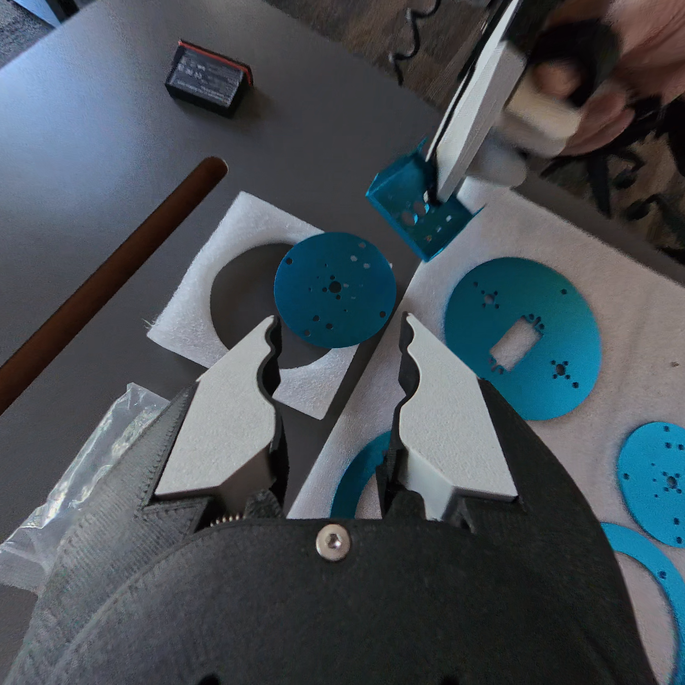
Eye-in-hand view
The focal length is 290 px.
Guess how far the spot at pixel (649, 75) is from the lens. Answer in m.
Approximately 0.161 m
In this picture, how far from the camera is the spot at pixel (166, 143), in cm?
Approximately 21.3 cm
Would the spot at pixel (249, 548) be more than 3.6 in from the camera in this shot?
No
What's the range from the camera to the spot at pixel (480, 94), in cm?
Approximately 12.9 cm
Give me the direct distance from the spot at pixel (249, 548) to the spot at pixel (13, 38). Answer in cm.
Approximately 181.1 cm
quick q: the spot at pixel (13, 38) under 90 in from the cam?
Yes
